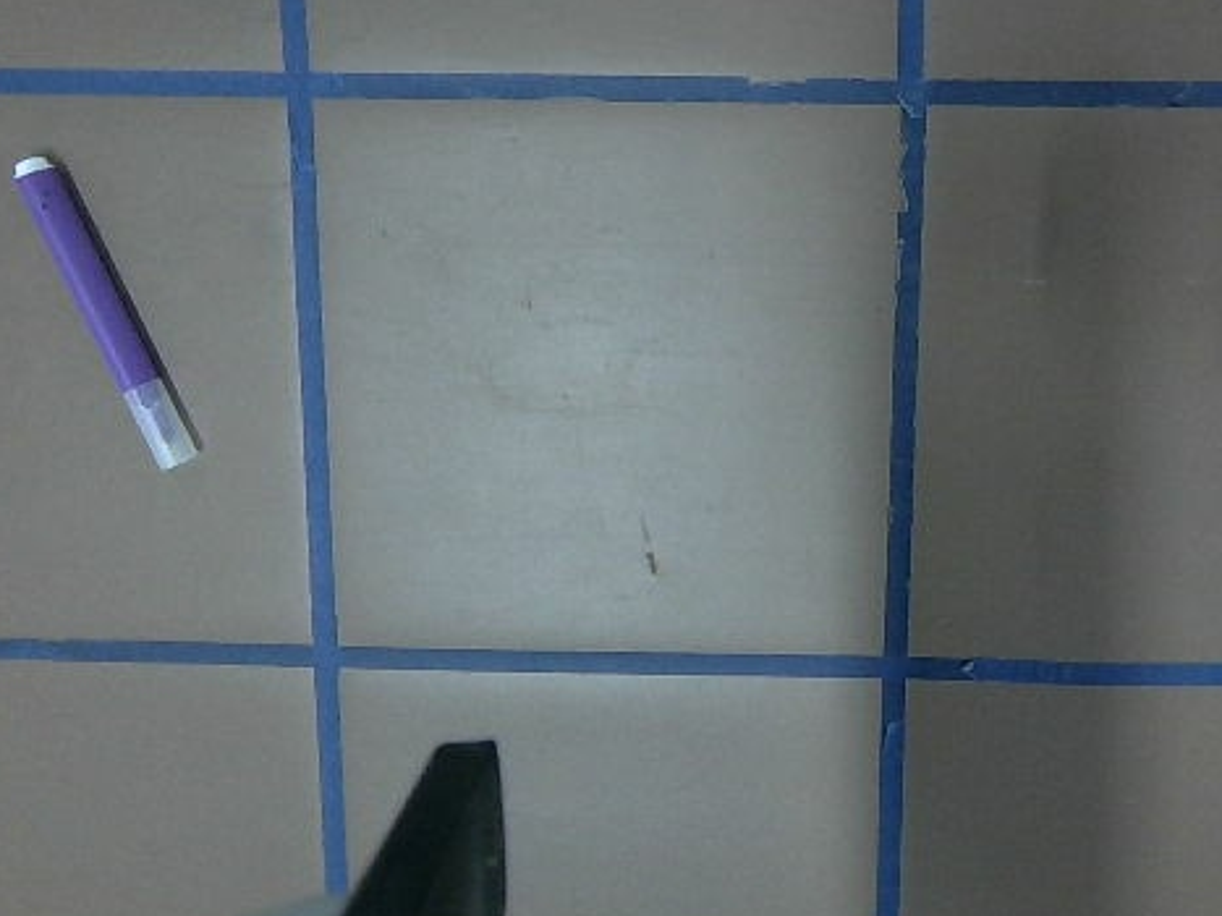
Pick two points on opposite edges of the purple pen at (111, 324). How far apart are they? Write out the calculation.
Real size ≈ 13.3 cm
Edges: (28, 157), (180, 462)
Apparent size = √((180 - 28)² + (462 - 157)²) = 341 px
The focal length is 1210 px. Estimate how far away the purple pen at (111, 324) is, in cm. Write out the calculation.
Depth = focal length × real size / apparent size = 1210 × 13.3 / 341 = 47.2 cm
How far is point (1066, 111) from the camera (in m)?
0.47
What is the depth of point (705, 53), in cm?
47.0
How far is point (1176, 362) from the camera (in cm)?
48.7
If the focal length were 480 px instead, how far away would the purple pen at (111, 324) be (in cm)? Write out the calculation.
Depth = focal length × real size / apparent size = 480 × 13.3 / 341 = 18.7 cm
